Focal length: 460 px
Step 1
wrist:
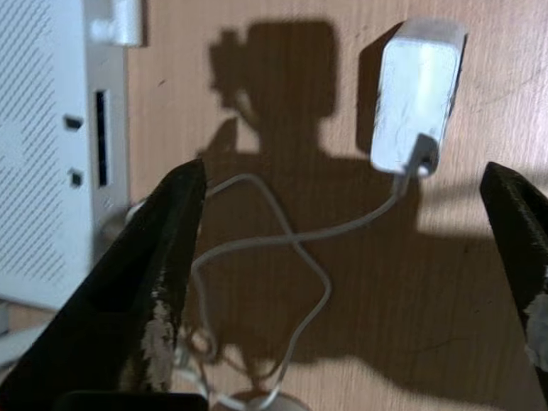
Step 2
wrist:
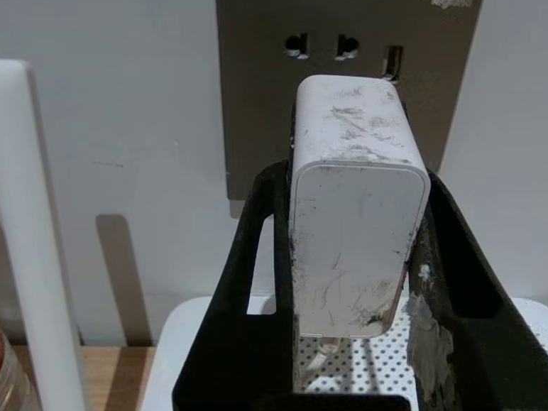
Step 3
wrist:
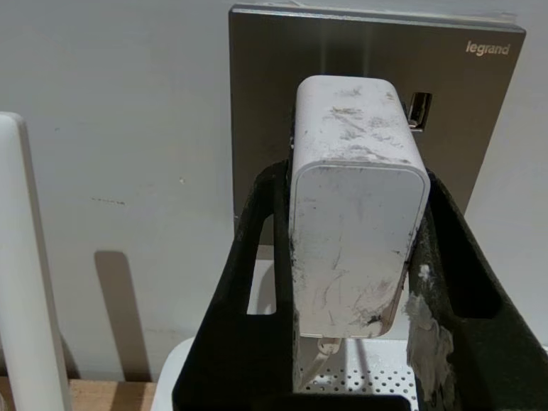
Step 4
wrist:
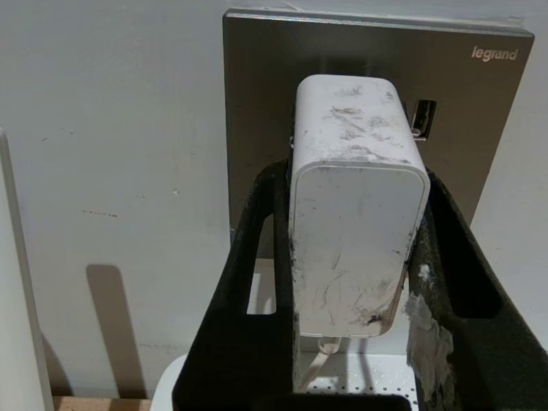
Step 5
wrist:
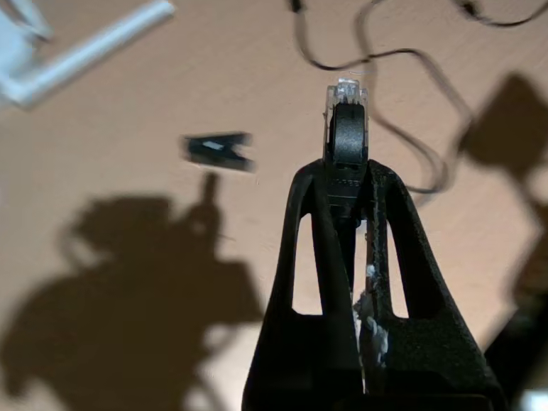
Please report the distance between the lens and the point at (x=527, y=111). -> roughly 0.489 m
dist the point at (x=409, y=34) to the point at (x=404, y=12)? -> roughly 0.031 m
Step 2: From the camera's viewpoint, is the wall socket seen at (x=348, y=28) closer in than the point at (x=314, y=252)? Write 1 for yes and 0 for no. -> 0
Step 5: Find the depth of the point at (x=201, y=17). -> roughly 0.497 m
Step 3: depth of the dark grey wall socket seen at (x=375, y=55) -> roughly 0.144 m
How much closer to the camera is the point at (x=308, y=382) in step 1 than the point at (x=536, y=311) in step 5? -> 0.119 m
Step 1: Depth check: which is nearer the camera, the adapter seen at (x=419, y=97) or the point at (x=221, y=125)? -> the adapter seen at (x=419, y=97)
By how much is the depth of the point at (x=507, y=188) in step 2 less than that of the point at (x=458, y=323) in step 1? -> 0.040 m
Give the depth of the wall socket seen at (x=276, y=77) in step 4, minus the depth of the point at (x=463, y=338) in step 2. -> 0.066 m
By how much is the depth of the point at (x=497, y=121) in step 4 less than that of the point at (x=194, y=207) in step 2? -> 0.072 m
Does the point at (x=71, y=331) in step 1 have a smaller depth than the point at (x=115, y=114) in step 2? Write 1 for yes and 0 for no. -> 1
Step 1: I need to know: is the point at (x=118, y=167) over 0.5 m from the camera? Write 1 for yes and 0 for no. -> 0
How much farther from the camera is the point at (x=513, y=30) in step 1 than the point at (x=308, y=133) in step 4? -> 0.099 m
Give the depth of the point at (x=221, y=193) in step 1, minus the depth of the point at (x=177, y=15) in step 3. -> 0.132 m
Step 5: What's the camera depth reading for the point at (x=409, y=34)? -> roughly 0.514 m
